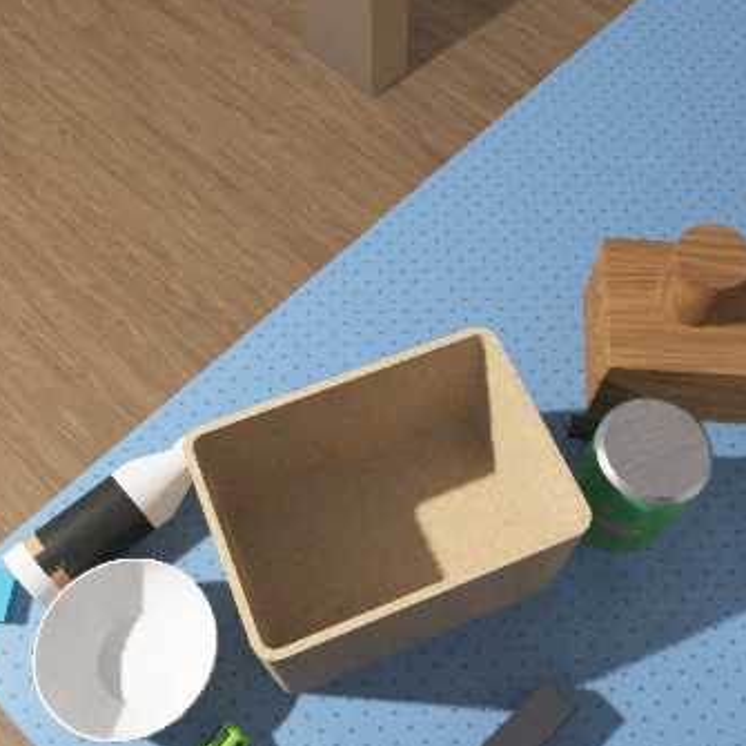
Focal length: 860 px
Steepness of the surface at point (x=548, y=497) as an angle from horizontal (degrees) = 90 deg
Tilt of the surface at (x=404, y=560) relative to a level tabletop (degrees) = 0 deg
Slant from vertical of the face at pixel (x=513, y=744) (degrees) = 90 deg
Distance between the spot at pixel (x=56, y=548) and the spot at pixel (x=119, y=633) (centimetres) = 7 cm
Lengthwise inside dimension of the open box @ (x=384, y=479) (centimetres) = 20 cm
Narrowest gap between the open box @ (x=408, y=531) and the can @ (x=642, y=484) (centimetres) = 3 cm
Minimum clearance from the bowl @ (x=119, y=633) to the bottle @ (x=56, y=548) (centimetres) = 1 cm
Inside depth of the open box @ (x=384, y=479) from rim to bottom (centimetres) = 13 cm
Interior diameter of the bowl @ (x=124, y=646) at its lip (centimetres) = 11 cm
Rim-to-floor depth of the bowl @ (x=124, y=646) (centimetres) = 4 cm
